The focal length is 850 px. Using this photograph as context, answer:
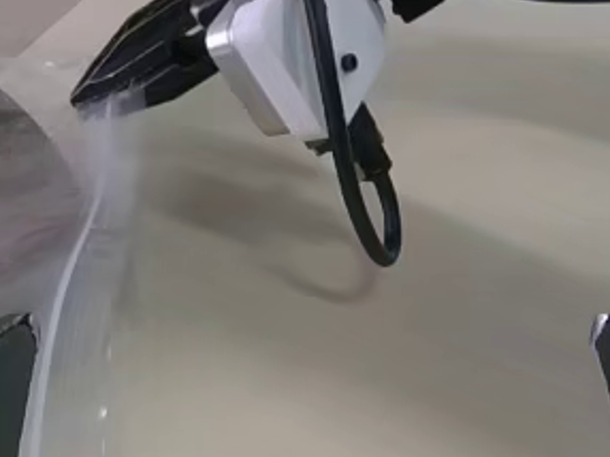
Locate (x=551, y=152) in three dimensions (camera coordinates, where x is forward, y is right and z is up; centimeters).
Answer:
(34.5, 9.7, 2.9)

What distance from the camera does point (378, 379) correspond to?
0.254m

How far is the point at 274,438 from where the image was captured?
0.772 feet

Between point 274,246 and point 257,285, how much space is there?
0.064ft

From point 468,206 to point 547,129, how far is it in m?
0.064

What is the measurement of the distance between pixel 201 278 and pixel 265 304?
0.024 meters

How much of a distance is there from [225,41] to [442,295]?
0.361 ft

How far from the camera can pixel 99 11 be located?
0.417 m

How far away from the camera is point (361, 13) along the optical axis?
252mm

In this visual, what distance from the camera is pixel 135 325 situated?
262mm

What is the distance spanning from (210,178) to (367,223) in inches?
3.12

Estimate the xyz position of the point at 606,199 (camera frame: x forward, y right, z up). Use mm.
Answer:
(324, 112, 10)

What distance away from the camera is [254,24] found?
9.13 inches

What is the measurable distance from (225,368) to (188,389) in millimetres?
13

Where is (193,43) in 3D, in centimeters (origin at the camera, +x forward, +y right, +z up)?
(27.6, -3.7, 5.9)

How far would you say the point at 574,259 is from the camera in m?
0.298

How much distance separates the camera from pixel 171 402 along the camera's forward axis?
0.242m

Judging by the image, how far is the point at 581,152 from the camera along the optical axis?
1.134 ft
